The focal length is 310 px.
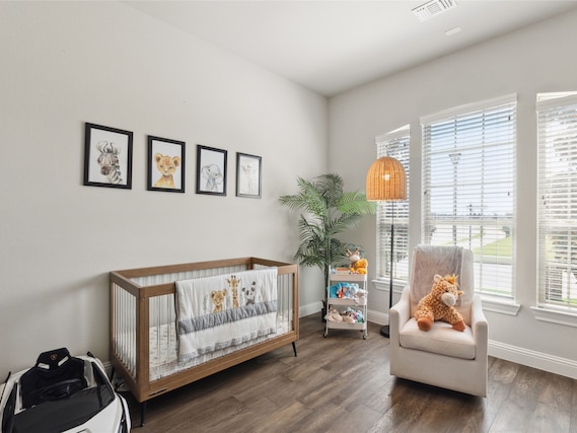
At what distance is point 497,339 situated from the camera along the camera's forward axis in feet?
8.84

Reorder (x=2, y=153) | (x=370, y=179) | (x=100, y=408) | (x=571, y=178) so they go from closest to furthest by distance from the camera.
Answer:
(x=100, y=408)
(x=2, y=153)
(x=571, y=178)
(x=370, y=179)

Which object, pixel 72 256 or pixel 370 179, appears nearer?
pixel 72 256

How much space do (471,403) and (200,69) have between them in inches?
136

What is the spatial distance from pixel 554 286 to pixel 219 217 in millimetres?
2977

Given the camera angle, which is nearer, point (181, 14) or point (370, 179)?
point (181, 14)

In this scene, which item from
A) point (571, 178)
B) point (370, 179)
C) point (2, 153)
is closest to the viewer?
point (2, 153)

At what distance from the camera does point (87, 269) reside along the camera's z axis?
90.2 inches

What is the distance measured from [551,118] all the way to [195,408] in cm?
347

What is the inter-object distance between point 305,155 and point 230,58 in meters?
1.39

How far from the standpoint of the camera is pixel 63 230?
2189 mm

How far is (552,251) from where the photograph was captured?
7.99ft

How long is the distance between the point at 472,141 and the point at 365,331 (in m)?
2.17

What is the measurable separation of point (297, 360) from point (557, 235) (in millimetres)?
2391

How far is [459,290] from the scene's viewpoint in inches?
97.2

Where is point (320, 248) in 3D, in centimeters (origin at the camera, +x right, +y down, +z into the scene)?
(39, 38, 358)

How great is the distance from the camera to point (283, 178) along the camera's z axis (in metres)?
3.63

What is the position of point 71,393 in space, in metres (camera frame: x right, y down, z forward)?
(-1.23, 1.01, 1.79)

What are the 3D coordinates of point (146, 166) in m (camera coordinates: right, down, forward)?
(-1.17, -0.41, 2.58)

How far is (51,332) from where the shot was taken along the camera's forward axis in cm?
215

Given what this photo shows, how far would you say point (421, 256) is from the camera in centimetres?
274

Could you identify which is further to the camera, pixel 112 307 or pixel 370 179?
pixel 370 179

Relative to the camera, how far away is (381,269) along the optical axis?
3.68 meters
